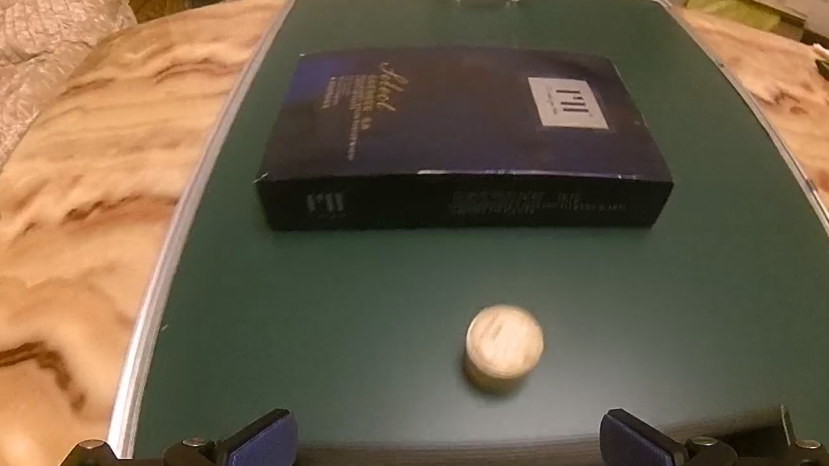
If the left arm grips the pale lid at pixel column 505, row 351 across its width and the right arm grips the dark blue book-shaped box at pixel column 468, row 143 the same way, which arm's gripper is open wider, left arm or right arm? right arm
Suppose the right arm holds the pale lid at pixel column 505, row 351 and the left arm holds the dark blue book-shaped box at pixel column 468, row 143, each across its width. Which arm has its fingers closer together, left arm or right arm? right arm
